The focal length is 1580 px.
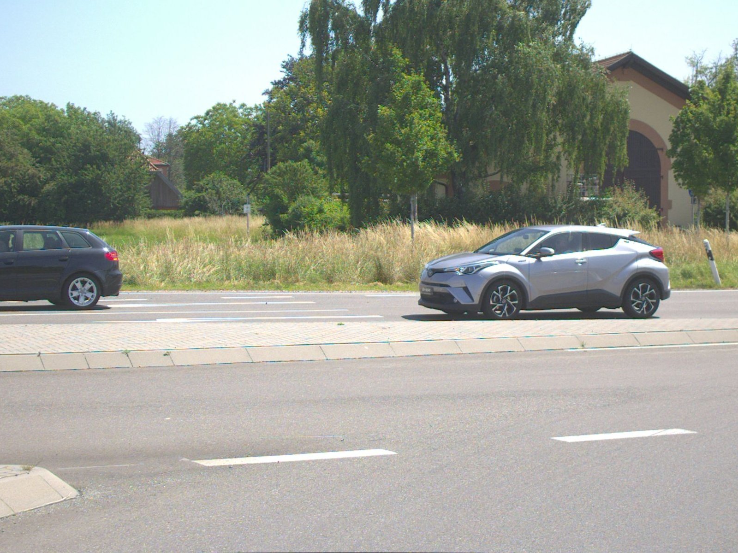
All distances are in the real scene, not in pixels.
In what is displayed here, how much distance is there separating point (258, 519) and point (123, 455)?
2.68 meters

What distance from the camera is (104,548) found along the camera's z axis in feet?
25.2

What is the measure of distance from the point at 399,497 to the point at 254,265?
2730 cm

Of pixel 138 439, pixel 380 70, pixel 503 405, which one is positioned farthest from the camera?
pixel 380 70

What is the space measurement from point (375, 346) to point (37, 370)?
437 cm

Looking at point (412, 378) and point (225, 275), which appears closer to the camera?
point (412, 378)

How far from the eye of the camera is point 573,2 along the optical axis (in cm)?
6536

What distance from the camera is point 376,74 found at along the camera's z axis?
66475mm

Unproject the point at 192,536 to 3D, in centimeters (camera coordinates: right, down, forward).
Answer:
(-90, 131, 803)

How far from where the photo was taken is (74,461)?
10.6 meters

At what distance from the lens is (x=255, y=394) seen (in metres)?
15.0

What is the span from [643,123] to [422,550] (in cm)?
6575

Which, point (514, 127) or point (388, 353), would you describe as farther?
point (514, 127)

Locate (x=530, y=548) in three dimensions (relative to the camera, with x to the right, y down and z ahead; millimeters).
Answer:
(818, 1368, 8029)

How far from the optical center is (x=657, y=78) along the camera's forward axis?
237ft

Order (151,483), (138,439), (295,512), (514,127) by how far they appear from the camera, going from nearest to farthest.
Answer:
(295,512)
(151,483)
(138,439)
(514,127)

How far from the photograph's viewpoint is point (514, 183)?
71.1 metres

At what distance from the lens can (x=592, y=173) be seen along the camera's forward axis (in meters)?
66.5

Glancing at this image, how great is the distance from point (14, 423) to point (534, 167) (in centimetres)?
5156

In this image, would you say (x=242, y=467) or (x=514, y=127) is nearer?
(x=242, y=467)

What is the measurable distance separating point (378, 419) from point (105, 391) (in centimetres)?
305

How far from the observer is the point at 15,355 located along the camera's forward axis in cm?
1694

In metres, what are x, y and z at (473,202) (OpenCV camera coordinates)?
(4.13, -2.89, 62.56)
